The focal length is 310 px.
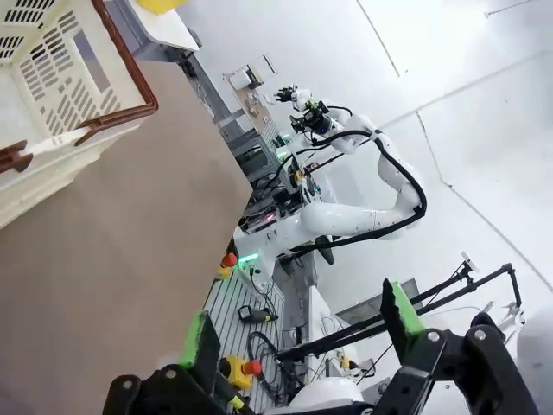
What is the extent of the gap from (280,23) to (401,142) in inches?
96.06

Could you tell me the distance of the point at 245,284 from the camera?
44.20 inches

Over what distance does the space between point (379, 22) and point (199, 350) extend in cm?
449.7

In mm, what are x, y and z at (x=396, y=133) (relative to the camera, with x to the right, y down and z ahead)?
(1750, -1164, 4305)

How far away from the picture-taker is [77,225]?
1.337 ft

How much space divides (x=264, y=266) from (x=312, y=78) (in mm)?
3591

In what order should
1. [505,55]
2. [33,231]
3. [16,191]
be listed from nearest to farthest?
[16,191] → [33,231] → [505,55]

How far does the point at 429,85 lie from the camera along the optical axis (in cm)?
384.1

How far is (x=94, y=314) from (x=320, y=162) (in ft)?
10.32

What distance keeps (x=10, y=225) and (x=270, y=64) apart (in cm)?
300.9

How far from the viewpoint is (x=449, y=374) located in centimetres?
8.4

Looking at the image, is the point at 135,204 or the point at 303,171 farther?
the point at 303,171

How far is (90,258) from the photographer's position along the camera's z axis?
1.335ft

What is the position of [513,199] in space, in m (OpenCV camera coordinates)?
(3.140, -0.175, 3.333)

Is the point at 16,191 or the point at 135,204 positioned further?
the point at 135,204

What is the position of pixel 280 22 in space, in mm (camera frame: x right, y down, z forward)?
(38, -2556, 3676)

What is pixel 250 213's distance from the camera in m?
3.15

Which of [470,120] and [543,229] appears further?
[470,120]

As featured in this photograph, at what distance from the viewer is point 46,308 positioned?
0.988 feet

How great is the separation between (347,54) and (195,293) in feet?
13.41

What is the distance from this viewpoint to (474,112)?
3.92 metres

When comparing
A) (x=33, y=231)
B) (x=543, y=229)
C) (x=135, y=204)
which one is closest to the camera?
(x=33, y=231)

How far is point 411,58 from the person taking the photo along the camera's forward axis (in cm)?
368.7
